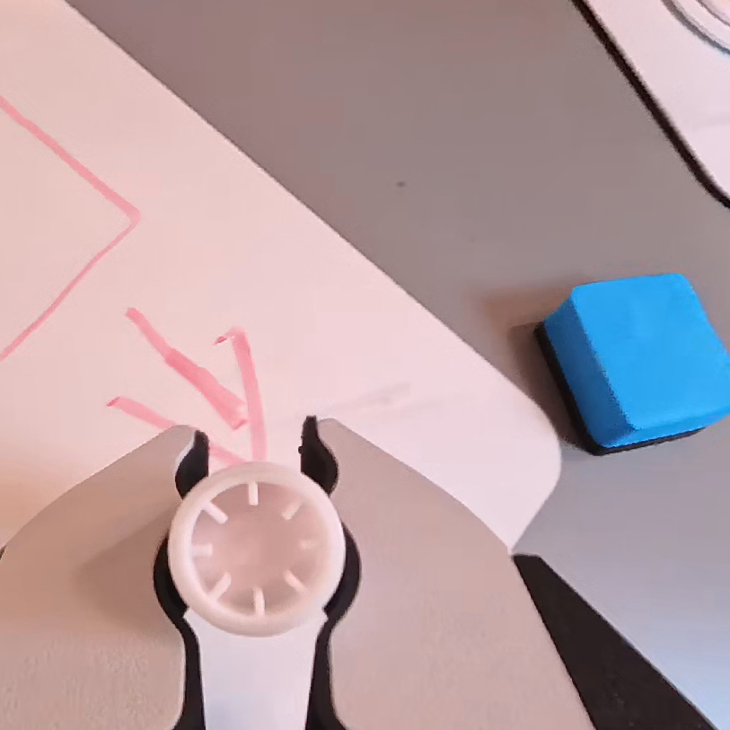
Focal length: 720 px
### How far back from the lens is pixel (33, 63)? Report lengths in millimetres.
About 238 millimetres

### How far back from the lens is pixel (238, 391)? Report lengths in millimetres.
About 206 millimetres

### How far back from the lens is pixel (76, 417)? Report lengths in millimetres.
About 184 millimetres

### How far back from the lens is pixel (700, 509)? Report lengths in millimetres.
About 247 millimetres

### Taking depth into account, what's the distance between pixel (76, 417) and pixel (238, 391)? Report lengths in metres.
About 0.046 metres

